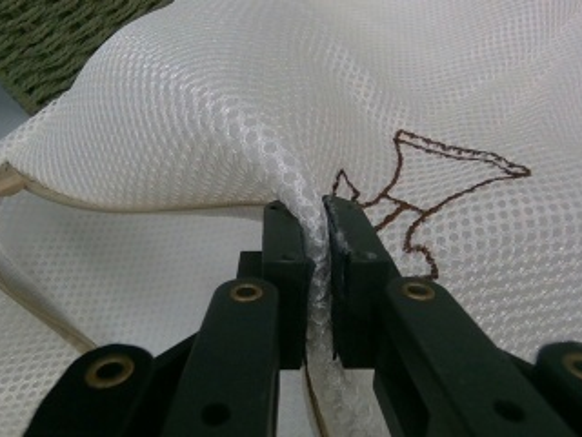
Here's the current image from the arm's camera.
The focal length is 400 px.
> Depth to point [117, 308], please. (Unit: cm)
16.6
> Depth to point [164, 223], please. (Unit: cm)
16.0
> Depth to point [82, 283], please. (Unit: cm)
16.5
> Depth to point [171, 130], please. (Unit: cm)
11.9
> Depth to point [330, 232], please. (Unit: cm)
9.4
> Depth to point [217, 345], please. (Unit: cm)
6.1
